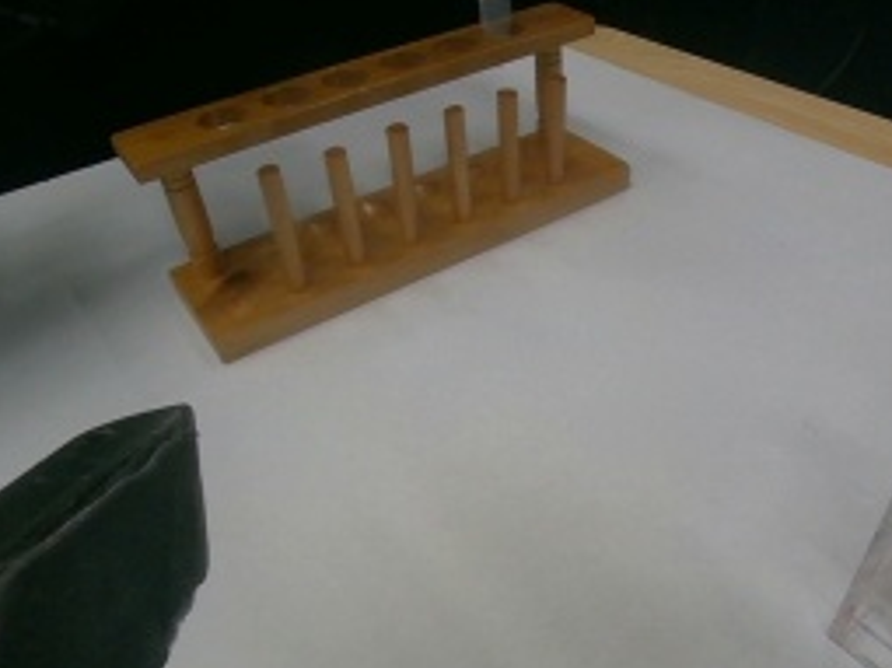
**how long the wooden rack @ (278, 281) is?
1. 50 mm
2. 25 mm
3. 99 mm
4. 197 mm**
4

**Before the grasp: does the wooden rack @ (278, 281) fit within a 200 mm grip aperture?
1. No
2. Yes**
2

